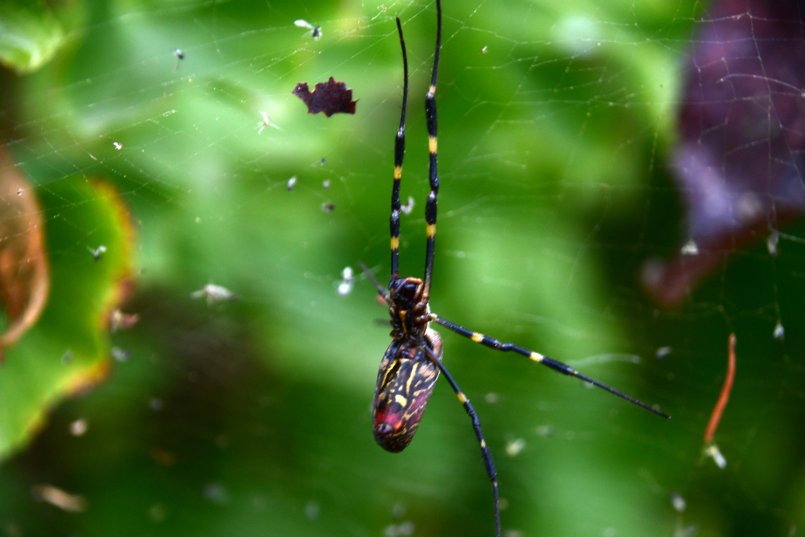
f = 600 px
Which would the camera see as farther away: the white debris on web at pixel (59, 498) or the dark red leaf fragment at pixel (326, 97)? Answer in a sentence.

Between the dark red leaf fragment at pixel (326, 97) and the white debris on web at pixel (59, 498), the one that lies farther from the camera is the white debris on web.

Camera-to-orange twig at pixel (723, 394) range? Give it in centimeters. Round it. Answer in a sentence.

In camera coordinates, the orange twig at pixel (723, 394) has a depth of 8 centimetres.

